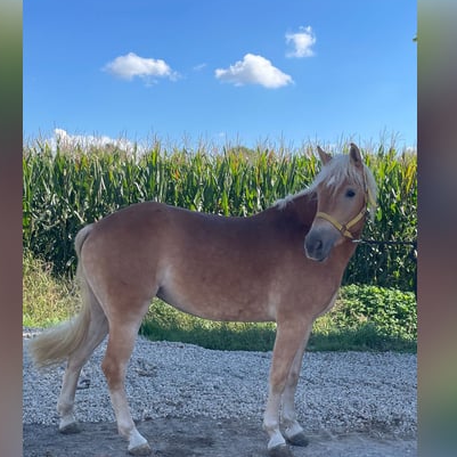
What is the distance between the camera and the horse at pixel [213, 284] (feet)?
Answer:
11.1 feet
